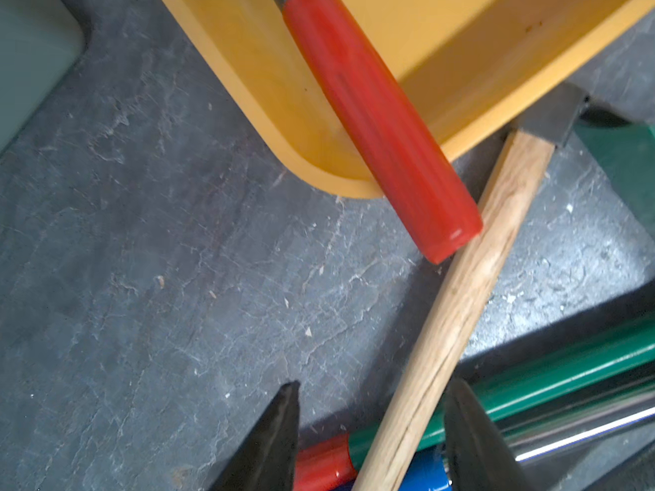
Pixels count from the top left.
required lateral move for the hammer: right
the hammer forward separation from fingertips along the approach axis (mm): 84
